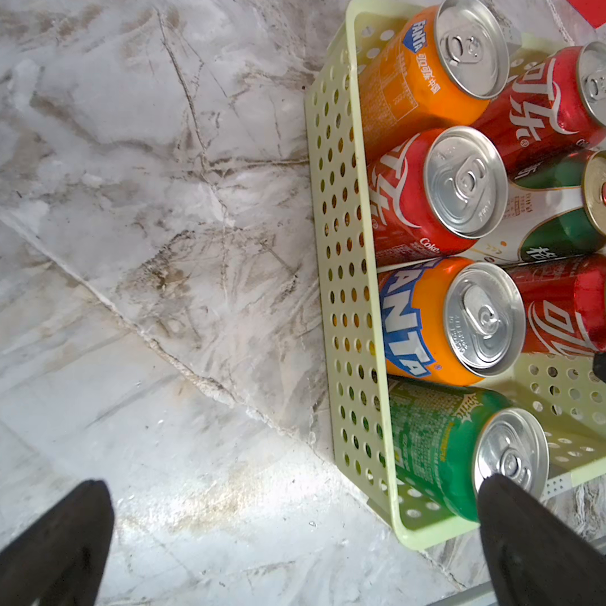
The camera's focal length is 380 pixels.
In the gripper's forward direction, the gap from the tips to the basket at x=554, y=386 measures 18.5 centimeters.
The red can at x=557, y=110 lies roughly 27.5 centimeters from the fingertips.
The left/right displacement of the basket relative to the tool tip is 21.9 centimeters to the right.
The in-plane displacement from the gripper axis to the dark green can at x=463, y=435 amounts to 8.4 centimeters to the right and 6.1 centimeters down.
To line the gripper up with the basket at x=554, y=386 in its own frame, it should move 21.9 centimeters to the right and 12.9 centimeters down.
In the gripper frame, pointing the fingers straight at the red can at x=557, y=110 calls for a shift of 17.1 centimeters to the right and 6.9 centimeters up.
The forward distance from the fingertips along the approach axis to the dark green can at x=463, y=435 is 7.4 centimeters.
